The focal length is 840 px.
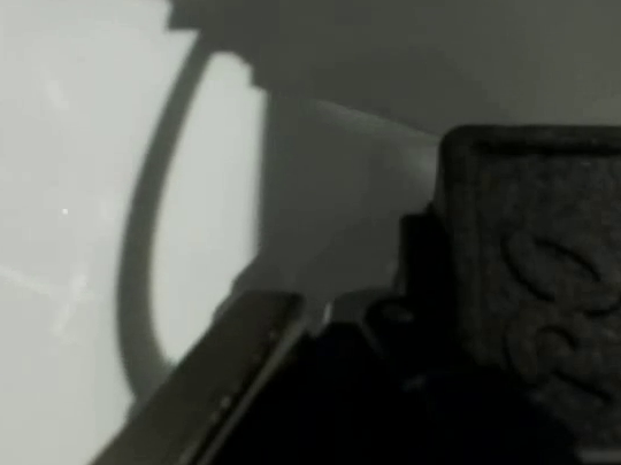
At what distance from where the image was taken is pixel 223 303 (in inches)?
6.61

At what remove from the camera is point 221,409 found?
10.3cm

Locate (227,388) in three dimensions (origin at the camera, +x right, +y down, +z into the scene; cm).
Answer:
(-1.0, 1.9, 10.7)

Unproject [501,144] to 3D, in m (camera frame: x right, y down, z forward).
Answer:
(0.036, -0.017, 0.155)

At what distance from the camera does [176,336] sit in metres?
0.162

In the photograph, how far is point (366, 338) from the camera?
12.1 cm

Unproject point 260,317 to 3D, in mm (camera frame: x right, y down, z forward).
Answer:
(-7, 12, 120)

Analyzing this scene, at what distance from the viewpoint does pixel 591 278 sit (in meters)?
0.139

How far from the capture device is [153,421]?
0.335 ft

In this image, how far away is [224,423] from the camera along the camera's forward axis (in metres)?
0.101

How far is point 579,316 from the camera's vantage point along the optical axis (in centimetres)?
13.5

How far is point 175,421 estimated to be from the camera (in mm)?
102
